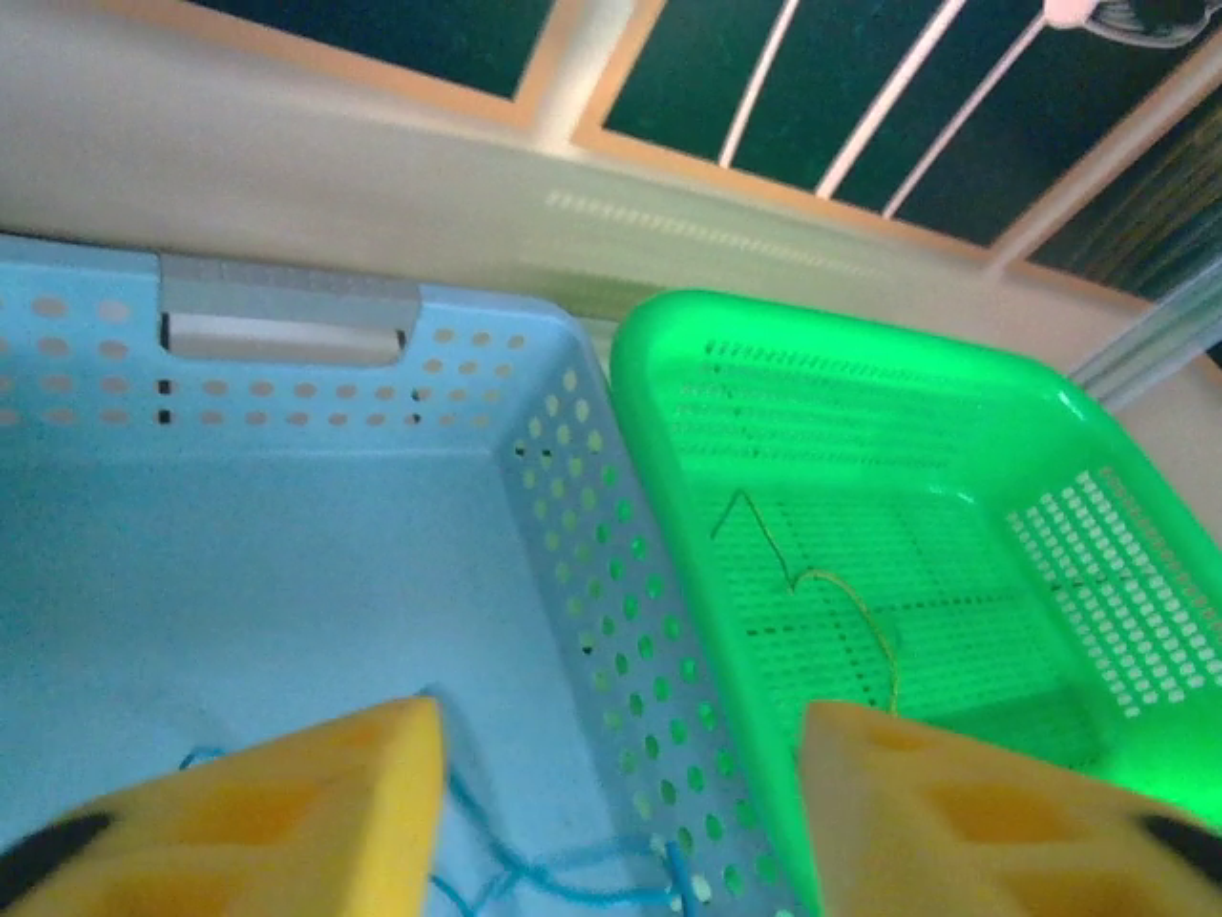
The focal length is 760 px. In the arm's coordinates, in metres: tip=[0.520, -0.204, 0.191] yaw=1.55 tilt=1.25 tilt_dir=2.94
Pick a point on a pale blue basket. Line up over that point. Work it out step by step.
Pale blue basket: pixel (289, 331)
Going straight down, the gripper lands: below the image
Offset right in the image ≈ -0.066 m
Offset up in the image ≈ 0.162 m
Image right, in the arm's axes = (cos(yaw), sin(yaw)) = (cos(1.55), sin(1.55)) = (0.021, 1.000)
Image up, in the arm's axes = (-sin(yaw), cos(yaw)) = (-1.000, 0.021)
Move = offset right · image right + offset up · image up = -0.066 · (0.021, 1.000) + 0.162 · (-1.000, 0.021) = (-0.163, -0.063) m
New position = tip + move = (0.520, -0.204) + (-0.163, -0.063) = (0.357, -0.267) m
Distance to move = √((-0.163)² + (-0.063)²) = 0.175 m
Lined up before the move (within 0.02 m)? 0.175 ≥ 0.02, so no
